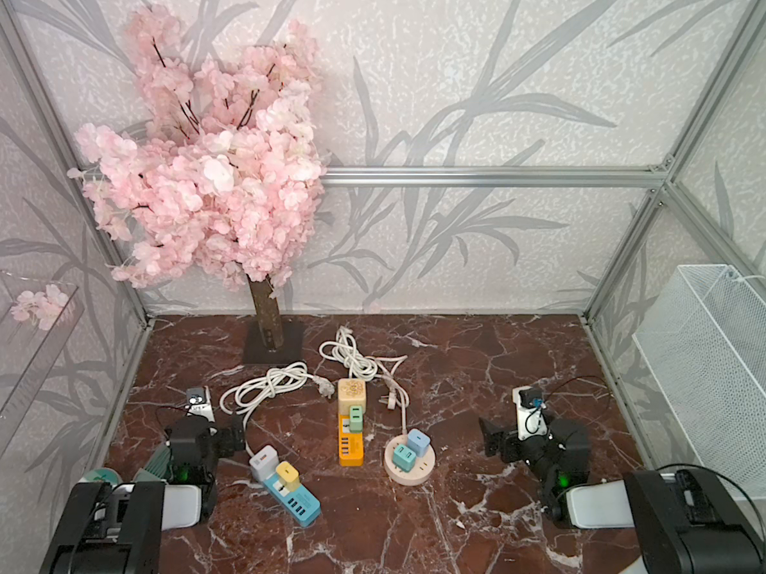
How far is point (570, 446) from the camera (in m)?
0.72
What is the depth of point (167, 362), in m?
1.14
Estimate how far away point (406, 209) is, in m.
1.05
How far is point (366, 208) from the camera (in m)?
1.04
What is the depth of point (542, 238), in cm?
111.2
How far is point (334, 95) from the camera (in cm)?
86.4
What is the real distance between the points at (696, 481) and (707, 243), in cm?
56.0
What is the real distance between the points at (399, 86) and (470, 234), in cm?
37.4
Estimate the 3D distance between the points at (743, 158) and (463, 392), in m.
0.65
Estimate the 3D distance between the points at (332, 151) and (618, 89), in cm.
53.3
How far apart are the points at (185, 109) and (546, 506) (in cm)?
87.1
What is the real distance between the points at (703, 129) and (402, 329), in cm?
70.6
